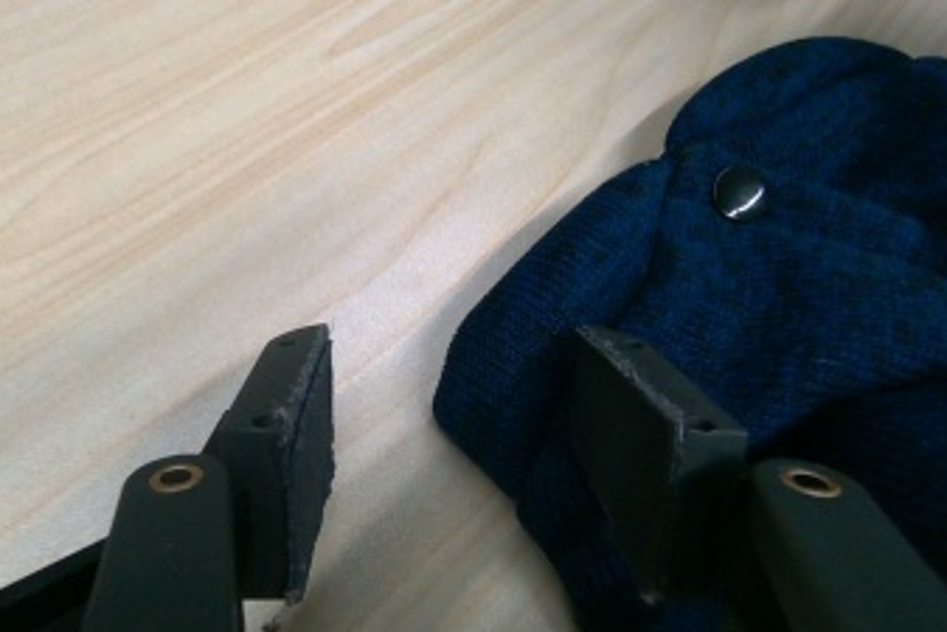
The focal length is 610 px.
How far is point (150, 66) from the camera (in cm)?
15.4
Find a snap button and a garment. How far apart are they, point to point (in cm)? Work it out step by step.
Snap button: pixel (740, 189), depth ≈ 12.7 cm
Garment: pixel (813, 307), depth ≈ 10.8 cm
Difference in the image plane ≈ 2.6 cm
Depth difference = 12.7 - 10.8 = 1.9 cm
Total distance = √(difference in the image plane² + depth difference²) = √(2.6² + 1.9²) = 3.2 cm
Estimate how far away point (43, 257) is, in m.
0.126
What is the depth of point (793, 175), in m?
0.132
